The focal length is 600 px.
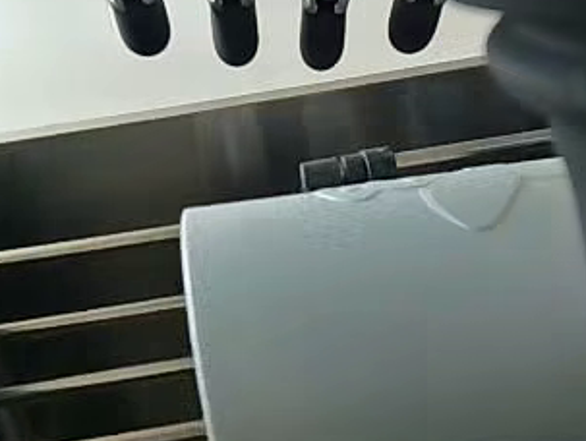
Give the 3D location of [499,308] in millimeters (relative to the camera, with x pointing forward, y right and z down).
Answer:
(130, 45, 19)

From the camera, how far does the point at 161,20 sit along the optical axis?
16.3 cm

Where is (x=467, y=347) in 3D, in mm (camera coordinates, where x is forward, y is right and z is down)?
(129, 37, 27)

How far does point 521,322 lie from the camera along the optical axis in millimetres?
130

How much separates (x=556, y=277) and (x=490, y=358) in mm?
25

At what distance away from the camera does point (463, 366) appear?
12.9cm

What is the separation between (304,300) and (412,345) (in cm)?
2.5

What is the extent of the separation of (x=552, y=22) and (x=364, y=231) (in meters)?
0.088

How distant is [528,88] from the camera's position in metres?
0.063

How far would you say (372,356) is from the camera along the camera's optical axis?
0.128 metres

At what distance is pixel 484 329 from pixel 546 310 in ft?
0.051

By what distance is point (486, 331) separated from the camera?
12.9 centimetres

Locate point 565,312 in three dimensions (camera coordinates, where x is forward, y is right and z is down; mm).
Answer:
(133, 61, 20)

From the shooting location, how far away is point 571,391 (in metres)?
0.133

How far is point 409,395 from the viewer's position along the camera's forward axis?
12.9 cm

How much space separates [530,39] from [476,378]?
8.8 cm

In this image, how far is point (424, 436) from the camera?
134mm
